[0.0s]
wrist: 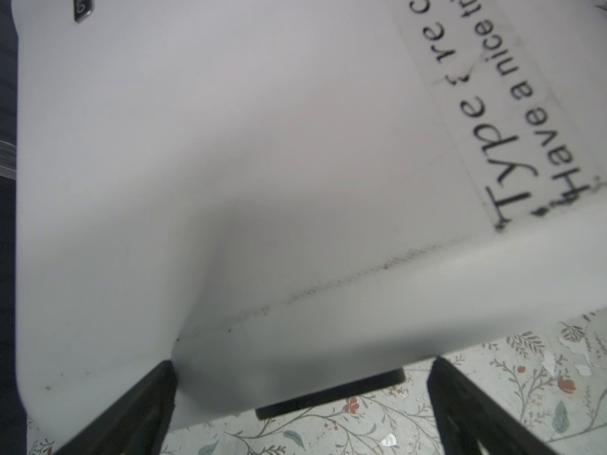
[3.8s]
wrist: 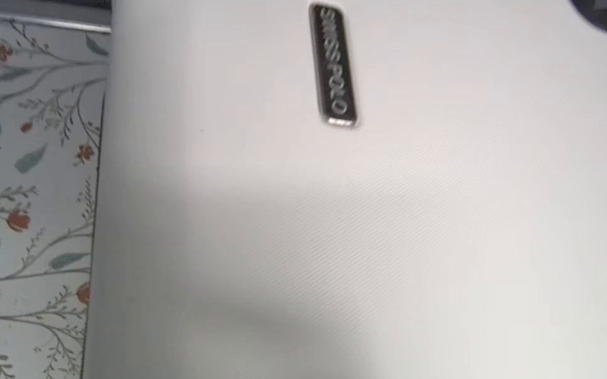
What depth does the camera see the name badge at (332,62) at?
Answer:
18.0cm.
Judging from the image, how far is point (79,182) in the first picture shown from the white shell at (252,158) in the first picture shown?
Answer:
9.3cm.
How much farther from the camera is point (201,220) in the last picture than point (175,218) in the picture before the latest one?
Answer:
3.0cm.
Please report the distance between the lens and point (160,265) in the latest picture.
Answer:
12.2cm.
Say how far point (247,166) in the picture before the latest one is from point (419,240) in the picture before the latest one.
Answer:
6.4cm.
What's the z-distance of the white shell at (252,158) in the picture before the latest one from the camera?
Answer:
9.6cm.
